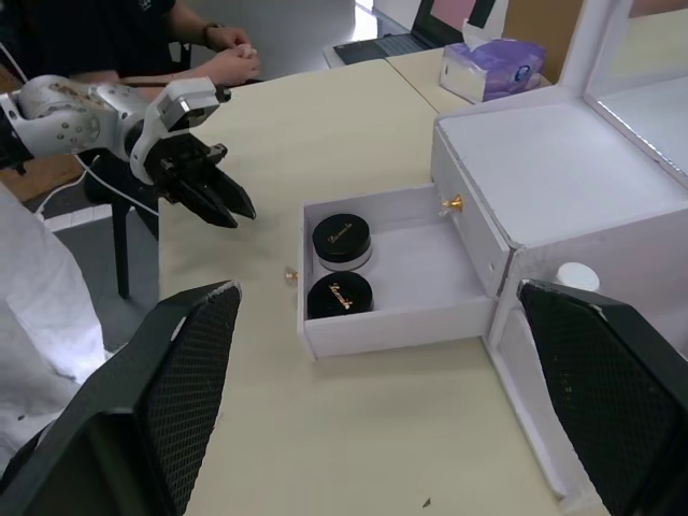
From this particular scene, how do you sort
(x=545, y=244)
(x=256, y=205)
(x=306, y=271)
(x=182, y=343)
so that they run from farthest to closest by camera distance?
(x=256, y=205), (x=306, y=271), (x=545, y=244), (x=182, y=343)

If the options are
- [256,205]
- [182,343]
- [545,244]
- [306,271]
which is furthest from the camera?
[256,205]

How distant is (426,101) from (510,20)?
275 millimetres

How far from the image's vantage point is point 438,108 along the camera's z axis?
605mm

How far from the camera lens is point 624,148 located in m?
0.296

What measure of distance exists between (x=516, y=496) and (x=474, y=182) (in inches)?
7.96

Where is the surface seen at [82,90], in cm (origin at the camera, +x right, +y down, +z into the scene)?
(-25.3, -15.6, 40.3)

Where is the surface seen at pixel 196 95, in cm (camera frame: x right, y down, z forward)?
(-12.3, -13.0, 34.6)

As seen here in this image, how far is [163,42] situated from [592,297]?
3.752 feet

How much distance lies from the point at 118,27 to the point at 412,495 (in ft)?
3.430

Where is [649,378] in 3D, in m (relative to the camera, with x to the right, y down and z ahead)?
(0.045, 0.019, 0.062)

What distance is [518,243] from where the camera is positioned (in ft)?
0.811

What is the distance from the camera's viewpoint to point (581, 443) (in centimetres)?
8.0

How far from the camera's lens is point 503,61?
0.582m

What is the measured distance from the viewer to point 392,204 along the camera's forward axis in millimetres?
413

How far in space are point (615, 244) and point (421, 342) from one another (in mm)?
150

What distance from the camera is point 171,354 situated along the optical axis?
66mm

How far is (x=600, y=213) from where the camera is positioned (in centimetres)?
25.6

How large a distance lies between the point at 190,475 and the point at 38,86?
437mm

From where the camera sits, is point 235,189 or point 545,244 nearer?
point 545,244

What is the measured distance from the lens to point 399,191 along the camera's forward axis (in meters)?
0.404

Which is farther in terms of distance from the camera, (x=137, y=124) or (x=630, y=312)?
(x=137, y=124)
